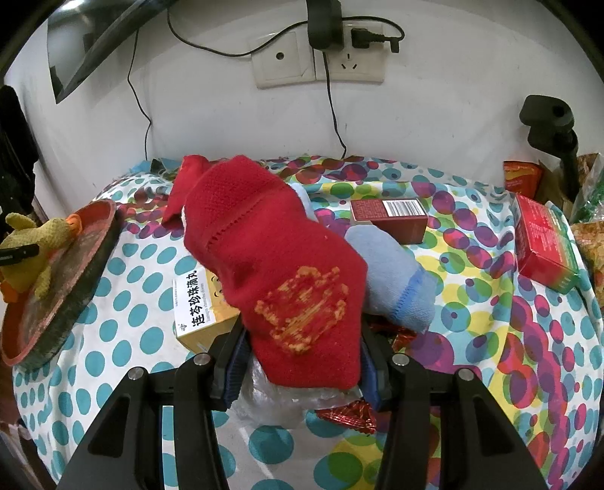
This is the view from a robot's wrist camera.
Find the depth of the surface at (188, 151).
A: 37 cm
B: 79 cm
A
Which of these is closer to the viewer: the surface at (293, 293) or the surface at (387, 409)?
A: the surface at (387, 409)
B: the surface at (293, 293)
A
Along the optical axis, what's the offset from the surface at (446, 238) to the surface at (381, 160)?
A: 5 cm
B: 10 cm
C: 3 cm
B
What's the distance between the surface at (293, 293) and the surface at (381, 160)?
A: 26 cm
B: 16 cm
A
